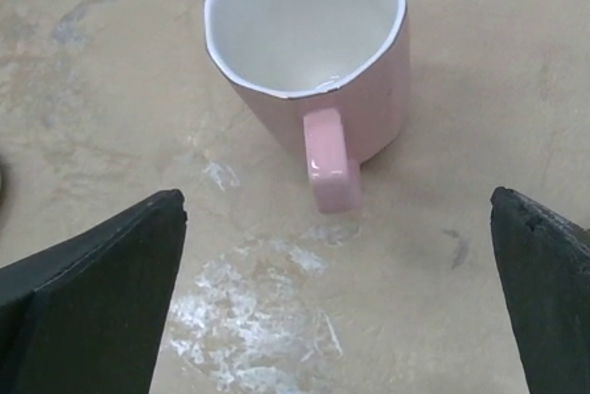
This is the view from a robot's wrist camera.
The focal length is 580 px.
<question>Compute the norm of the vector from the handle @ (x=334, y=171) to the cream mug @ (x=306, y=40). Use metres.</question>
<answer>Roughly 0.089 metres</answer>
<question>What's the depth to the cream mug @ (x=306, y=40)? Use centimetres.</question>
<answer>Roughly 27.4 centimetres</answer>
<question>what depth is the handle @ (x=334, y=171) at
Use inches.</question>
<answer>Roughly 8.2 inches</answer>
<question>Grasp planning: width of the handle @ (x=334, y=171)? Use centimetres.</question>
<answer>Roughly 1.5 centimetres</answer>
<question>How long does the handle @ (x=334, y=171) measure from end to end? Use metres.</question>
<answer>Roughly 0.039 metres</answer>
